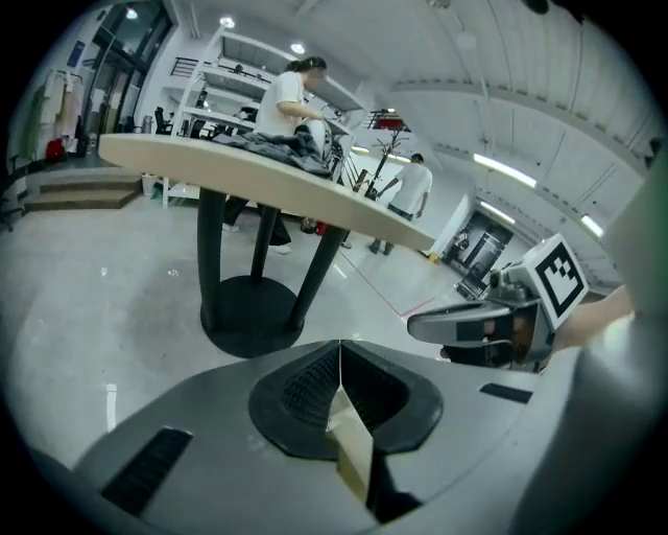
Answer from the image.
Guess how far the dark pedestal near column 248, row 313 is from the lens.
76.5 centimeters
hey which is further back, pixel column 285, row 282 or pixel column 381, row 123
pixel column 381, row 123
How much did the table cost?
Can't tell from the photo
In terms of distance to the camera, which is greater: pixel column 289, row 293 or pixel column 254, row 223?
pixel column 254, row 223
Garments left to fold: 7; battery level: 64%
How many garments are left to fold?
7 garments
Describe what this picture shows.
A fisheye view from a gripper shows a large bright room with a pale-topped table, a person handling dark fabric, another person standing further back, and a second device with a black-and-white marker on the right.
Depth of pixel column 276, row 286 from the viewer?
101.8 centimeters
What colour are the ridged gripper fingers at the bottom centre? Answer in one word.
Black
